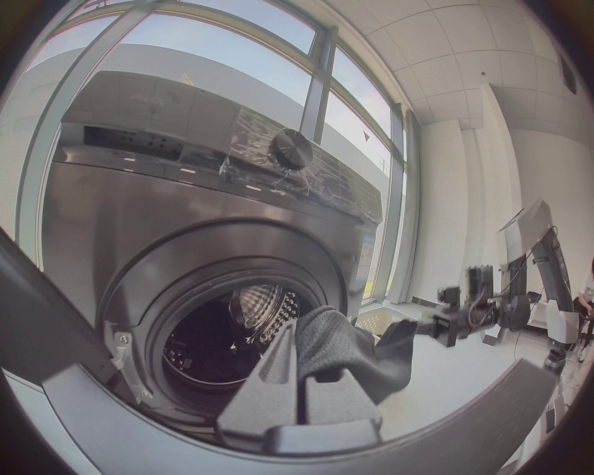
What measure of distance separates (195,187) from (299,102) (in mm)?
1252

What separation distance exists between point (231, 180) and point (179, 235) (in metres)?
0.082

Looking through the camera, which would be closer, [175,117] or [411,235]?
[175,117]

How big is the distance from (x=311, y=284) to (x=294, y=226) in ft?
0.370

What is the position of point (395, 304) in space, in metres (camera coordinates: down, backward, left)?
(0.891, -1.831, -1.301)

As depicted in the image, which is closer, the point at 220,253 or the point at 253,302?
the point at 220,253

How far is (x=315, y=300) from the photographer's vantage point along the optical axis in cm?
28.3

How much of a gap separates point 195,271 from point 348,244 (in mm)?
268

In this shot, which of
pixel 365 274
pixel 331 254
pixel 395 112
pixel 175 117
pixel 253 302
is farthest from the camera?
pixel 395 112

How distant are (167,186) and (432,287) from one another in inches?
103.40

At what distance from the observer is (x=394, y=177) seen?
1836 mm

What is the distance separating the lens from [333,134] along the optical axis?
114.8 centimetres

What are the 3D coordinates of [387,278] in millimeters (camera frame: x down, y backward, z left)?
(526, -1840, -1142)

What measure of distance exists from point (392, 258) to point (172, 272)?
217.2cm

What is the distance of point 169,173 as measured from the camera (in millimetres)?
128

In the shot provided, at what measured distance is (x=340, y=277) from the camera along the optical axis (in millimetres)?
316

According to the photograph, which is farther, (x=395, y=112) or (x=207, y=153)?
(x=395, y=112)

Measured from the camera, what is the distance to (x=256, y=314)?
55.2cm

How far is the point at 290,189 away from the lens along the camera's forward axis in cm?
21.1

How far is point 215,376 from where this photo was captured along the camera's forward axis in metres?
0.264

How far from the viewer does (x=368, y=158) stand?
1498 mm

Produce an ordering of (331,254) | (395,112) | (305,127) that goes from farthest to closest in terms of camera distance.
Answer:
(395,112) > (305,127) > (331,254)

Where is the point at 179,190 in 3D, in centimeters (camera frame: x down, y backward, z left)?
(-4.8, -13.8, 11.9)
